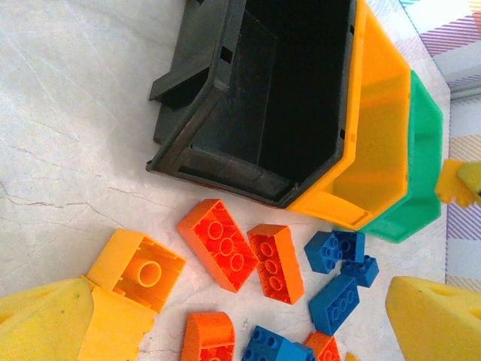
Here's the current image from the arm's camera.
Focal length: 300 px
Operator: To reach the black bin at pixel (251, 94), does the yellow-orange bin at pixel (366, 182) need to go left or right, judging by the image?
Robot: left
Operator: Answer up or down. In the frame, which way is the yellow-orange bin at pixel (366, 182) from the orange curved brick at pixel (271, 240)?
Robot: up
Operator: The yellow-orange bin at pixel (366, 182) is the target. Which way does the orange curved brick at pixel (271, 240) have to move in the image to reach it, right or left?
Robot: right
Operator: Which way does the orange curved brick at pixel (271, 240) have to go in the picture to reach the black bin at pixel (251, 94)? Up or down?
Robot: up
